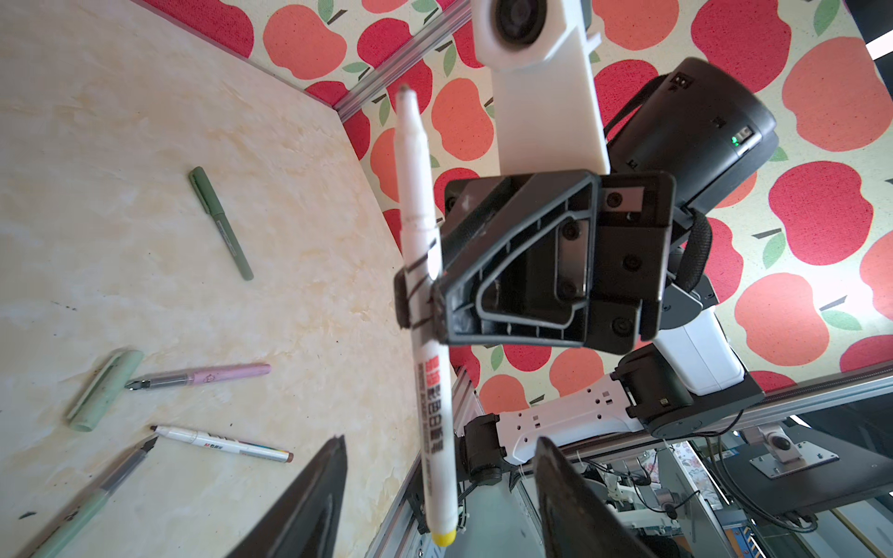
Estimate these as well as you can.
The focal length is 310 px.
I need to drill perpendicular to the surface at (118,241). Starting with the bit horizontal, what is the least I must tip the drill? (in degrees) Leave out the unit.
90
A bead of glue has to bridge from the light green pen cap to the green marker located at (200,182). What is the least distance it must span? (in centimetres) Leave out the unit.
13.4
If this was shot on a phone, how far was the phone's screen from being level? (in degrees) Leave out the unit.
71
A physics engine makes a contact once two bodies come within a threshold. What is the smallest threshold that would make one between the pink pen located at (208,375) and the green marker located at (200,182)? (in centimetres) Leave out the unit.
9.7
